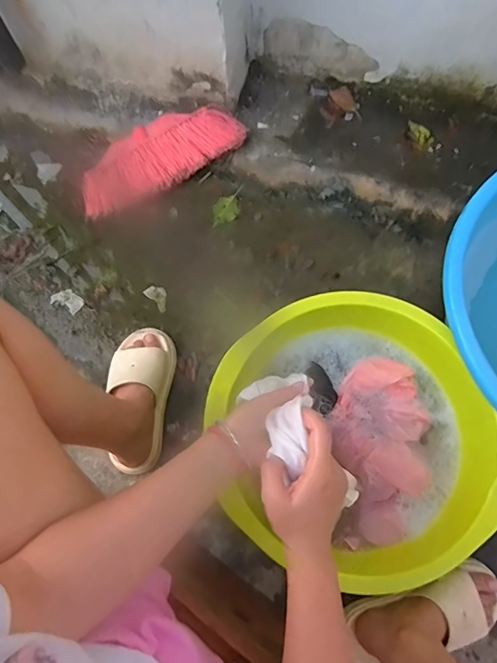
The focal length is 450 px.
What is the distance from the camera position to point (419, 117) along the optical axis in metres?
0.91

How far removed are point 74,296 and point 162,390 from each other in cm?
26.8

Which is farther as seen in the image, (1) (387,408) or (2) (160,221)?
(2) (160,221)

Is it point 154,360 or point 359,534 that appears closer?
point 359,534

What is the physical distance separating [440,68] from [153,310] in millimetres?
689

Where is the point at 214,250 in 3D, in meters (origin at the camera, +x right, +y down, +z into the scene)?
(-0.065, -0.155, 0.863)

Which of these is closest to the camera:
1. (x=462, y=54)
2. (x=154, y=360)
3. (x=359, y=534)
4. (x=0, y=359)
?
(x=0, y=359)

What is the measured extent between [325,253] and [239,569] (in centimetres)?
57.1

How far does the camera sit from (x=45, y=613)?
31.6 cm

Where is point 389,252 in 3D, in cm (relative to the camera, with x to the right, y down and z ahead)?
(26.7, -15.0, 86.1)

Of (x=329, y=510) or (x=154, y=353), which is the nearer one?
(x=329, y=510)

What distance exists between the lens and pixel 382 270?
33.40 inches

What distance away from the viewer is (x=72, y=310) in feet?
2.75

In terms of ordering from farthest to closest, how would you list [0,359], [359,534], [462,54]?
[462,54] → [359,534] → [0,359]

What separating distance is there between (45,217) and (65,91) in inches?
11.27

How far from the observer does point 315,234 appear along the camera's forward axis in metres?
0.88

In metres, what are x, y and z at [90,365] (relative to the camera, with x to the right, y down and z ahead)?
(-0.282, 0.062, 0.793)

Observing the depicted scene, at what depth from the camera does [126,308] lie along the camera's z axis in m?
0.83

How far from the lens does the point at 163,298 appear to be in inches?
33.31

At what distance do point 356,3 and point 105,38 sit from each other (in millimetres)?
443

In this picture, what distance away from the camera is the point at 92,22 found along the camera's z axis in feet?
2.63

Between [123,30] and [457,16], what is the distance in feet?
1.85

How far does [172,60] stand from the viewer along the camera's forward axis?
83.5cm
